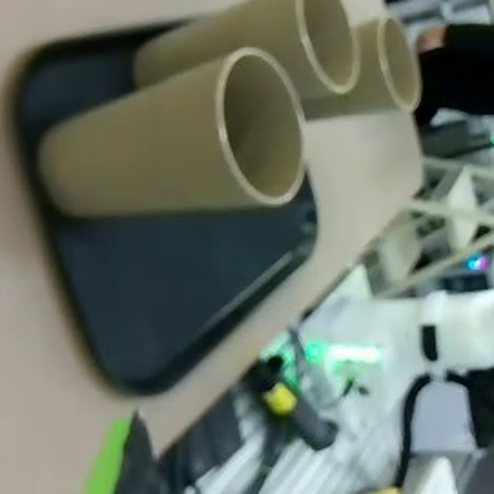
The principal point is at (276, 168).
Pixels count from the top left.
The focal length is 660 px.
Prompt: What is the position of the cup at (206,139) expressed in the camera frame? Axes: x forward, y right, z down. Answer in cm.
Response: 33.1, -3.5, -1.5

